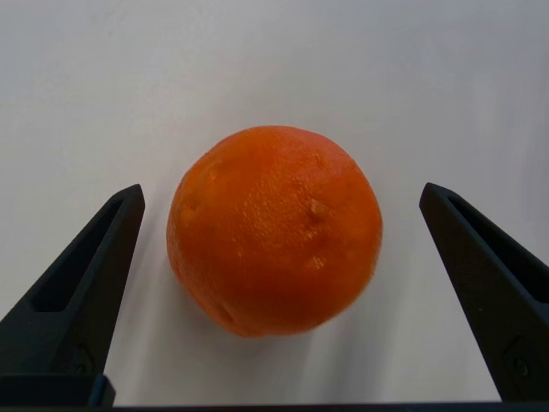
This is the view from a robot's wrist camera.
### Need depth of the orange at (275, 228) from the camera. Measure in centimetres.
10.3

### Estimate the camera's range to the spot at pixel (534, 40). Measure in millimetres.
247

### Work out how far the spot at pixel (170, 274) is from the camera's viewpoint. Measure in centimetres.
15.8

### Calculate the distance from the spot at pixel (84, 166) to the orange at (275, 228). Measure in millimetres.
101

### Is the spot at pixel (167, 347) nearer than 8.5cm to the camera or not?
No.

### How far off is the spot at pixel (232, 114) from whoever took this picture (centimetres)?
17.9

